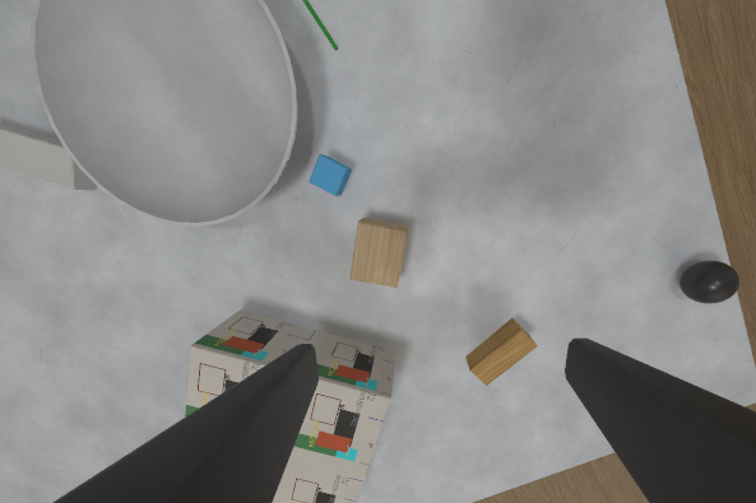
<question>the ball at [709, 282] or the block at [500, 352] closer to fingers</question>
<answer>block</answer>
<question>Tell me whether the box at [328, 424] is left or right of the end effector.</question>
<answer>left</answer>
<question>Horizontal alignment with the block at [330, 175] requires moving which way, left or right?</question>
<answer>left</answer>
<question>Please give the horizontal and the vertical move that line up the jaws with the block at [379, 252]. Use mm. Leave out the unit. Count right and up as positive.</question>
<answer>[-39, +10]</answer>
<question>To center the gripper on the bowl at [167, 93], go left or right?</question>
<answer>left</answer>
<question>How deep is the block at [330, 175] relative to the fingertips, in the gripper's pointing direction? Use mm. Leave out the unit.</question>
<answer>173</answer>
